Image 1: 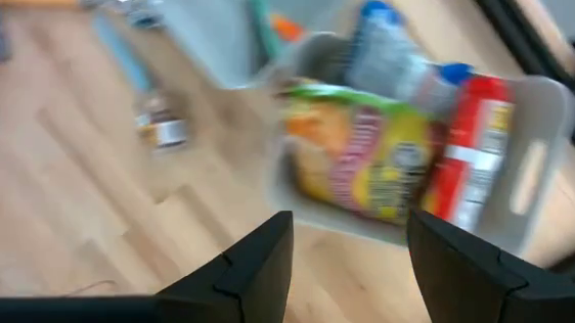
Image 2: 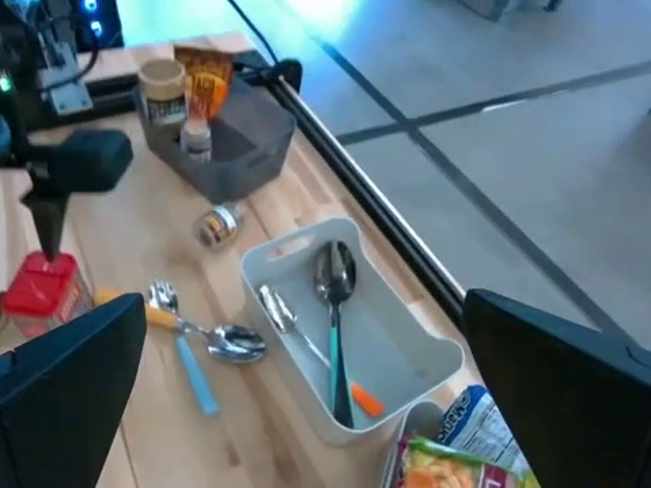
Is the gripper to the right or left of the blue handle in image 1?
right
